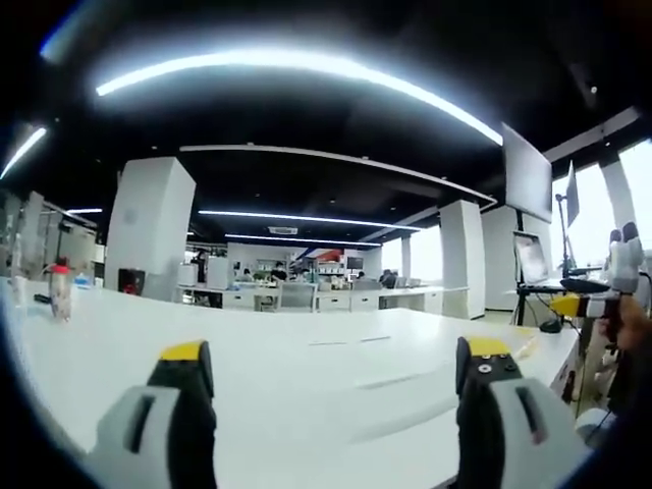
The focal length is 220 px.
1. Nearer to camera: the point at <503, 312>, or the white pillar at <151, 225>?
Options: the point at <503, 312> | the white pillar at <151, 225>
the white pillar at <151, 225>
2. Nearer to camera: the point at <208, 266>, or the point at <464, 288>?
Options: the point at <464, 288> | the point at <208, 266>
the point at <208, 266>
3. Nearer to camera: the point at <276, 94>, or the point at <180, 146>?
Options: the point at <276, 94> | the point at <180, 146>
the point at <276, 94>
